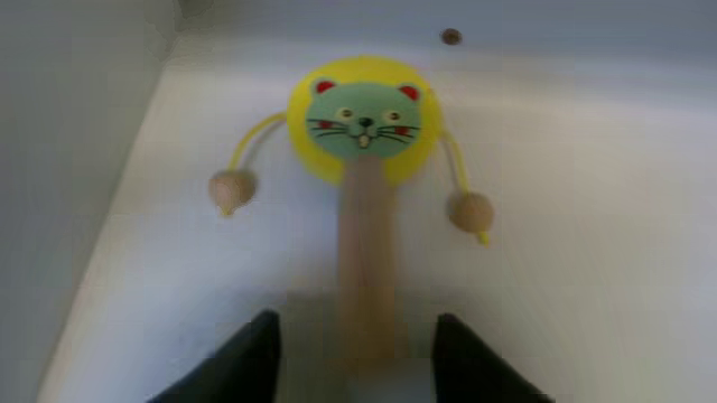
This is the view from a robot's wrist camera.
From where this photo was taken, how far away is the white shelf at x=593, y=224? No need to be exact. Answer: 12 centimeters.
Estimate the real-world distance between the white shelf at x=593, y=224 and the divider wall at x=77, y=133. No need to be exact. Answer: 16 centimeters.
Estimate, in the real 3D scene, the distance from the spot at pixel x=157, y=179 to the rattle drum at x=364, y=123. No need to be exact. Answer: 7 centimeters.
How far is the rattle drum at x=364, y=123 from where the picture was taken? No need to be exact. Answer: 12 centimeters.
I need to know: is the divider wall at x=77, y=133 over 6 centimeters from the camera? (Y/N) Answer: Y.
What's the extra depth of the spot at pixel x=139, y=34 beyond the spot at pixel x=491, y=327? No need to be exact. Answer: 3 centimeters.
